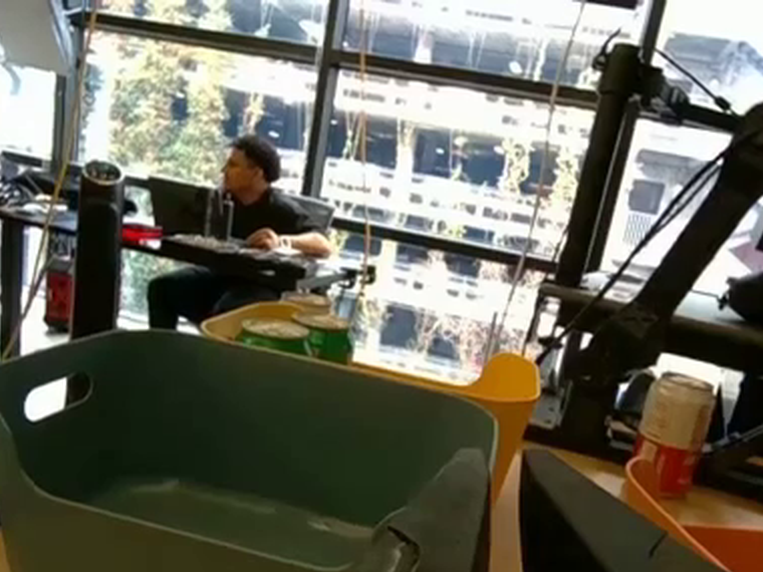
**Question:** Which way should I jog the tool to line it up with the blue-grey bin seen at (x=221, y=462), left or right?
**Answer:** left

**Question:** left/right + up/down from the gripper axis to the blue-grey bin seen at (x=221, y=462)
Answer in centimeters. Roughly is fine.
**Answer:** 17 cm left and 18 cm down

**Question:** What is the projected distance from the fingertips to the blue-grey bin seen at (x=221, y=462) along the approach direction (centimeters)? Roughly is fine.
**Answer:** 34 cm

